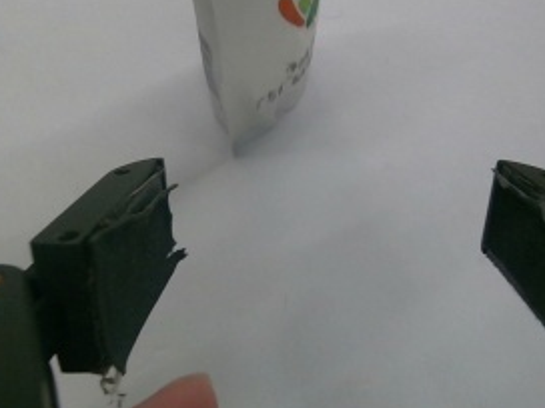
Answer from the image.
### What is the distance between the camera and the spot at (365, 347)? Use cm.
15.3 cm

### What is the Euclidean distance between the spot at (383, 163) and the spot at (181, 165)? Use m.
0.091 m

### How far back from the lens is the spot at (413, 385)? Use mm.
146 mm

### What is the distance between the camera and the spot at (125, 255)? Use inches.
3.2 in

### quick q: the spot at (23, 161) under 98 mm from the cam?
no

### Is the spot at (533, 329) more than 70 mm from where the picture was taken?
yes

